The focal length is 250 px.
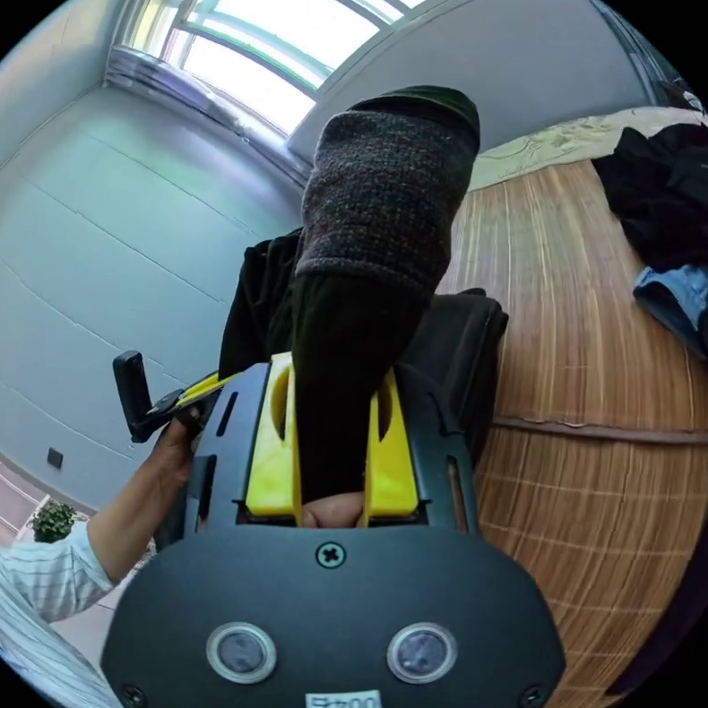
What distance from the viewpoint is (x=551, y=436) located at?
215mm

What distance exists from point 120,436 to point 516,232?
2250mm

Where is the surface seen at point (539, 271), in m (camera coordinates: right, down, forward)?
(0.286, -0.128, 0.318)

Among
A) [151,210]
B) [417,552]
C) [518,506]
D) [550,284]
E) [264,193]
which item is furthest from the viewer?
[264,193]

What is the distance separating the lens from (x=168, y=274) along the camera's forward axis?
1464 mm

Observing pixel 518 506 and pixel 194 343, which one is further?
pixel 194 343

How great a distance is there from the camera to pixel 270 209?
1978 millimetres

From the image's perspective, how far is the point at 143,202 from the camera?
1.278 meters

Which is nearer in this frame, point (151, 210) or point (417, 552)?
point (417, 552)

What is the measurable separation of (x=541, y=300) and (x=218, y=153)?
2532mm

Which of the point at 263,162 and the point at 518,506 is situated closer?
the point at 518,506

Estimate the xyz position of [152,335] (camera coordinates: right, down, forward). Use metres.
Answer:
(-1.400, -0.148, 1.408)

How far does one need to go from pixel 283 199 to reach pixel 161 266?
124.8cm

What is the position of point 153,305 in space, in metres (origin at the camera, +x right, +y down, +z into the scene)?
(-1.403, -0.366, 1.408)

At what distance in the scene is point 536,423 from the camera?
0.235 metres

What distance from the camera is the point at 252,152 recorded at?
1.680 metres

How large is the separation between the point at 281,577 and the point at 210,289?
2026mm

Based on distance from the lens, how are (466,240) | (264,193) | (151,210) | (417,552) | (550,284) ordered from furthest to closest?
(264,193)
(151,210)
(466,240)
(550,284)
(417,552)

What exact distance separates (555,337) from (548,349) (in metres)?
0.020

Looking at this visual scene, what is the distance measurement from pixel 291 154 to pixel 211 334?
1667 mm

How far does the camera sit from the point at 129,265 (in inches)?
50.12

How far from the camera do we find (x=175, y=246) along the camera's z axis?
4.872 ft

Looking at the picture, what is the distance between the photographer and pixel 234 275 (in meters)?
1.798
